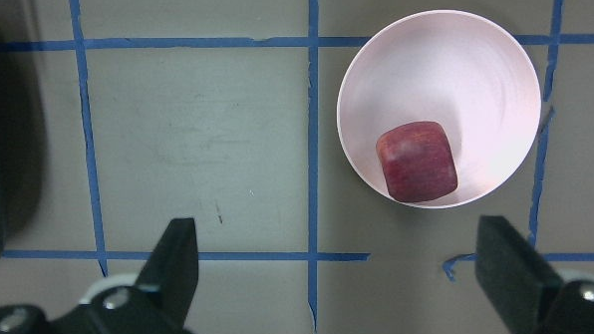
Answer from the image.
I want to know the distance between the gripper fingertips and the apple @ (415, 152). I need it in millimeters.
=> Around 268 millimeters
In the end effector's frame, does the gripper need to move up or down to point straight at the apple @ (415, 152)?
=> Down
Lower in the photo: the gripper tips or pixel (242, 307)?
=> Pixel (242, 307)
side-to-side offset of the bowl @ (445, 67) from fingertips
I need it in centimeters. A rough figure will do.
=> Right by 12 centimeters
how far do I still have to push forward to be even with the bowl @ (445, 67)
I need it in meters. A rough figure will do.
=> Around 0.32 meters
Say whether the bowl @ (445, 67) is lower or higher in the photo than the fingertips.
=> Higher
